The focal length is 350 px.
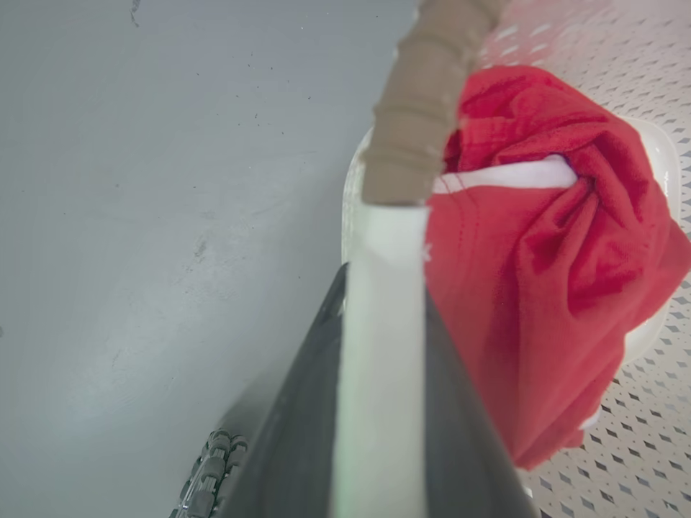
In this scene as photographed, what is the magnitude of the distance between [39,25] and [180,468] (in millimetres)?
567

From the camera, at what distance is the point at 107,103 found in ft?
1.443

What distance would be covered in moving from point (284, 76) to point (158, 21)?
0.158 metres

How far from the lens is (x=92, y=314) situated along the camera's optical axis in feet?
1.513

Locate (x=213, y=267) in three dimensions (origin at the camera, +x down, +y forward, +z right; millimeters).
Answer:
(11, 468, -166)

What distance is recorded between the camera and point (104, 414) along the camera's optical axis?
471mm

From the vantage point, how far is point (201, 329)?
47.5 centimetres

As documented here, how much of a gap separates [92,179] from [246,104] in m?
0.205

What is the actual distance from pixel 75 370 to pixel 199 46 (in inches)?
16.82

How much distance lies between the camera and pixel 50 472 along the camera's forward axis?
46.6 cm

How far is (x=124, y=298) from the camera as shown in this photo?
0.463 m

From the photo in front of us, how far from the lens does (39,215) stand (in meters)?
0.448

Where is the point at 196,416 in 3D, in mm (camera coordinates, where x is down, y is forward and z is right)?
(205, 483, -193)

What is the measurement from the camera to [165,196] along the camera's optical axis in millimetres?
454
